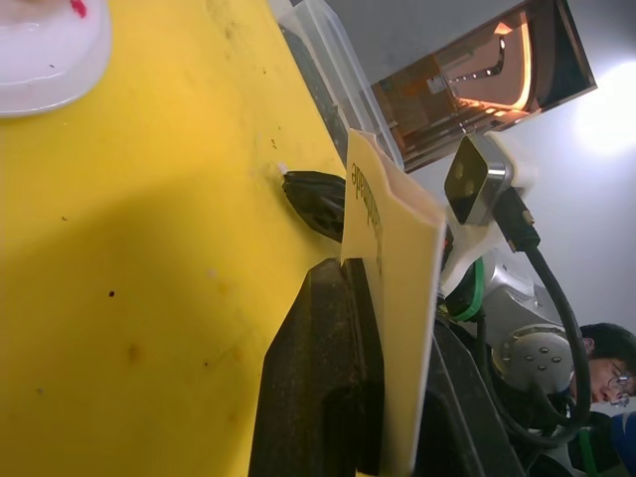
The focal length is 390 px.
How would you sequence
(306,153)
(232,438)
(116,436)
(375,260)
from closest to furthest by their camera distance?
(375,260) < (116,436) < (232,438) < (306,153)

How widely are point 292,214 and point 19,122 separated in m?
0.146

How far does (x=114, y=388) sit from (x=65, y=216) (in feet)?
0.147

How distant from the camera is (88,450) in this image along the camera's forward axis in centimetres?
8.2

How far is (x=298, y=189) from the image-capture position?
218 millimetres

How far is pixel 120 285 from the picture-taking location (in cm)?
10.5

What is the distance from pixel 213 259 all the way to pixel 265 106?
0.154 m

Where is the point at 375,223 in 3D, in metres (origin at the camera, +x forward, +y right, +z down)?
(0.068, 0.010, -0.003)

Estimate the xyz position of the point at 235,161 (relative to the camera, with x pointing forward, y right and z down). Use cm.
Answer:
(19.3, -4.2, -3.9)

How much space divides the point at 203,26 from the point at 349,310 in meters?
0.218

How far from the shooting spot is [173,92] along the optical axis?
168 millimetres

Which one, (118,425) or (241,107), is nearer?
(118,425)

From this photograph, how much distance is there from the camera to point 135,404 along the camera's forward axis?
3.75 inches

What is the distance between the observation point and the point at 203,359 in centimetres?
12.1

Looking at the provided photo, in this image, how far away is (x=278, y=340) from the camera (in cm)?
6.7

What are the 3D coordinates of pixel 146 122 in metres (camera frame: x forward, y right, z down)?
(0.143, -0.064, -0.043)

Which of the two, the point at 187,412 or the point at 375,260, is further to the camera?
the point at 187,412

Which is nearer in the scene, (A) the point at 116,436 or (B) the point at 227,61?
(A) the point at 116,436

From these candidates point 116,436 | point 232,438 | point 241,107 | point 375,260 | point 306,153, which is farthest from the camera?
point 306,153

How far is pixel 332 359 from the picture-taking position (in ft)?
0.198

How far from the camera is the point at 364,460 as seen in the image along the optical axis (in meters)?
0.062

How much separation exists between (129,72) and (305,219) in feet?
0.381

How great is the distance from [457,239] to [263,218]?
0.113m
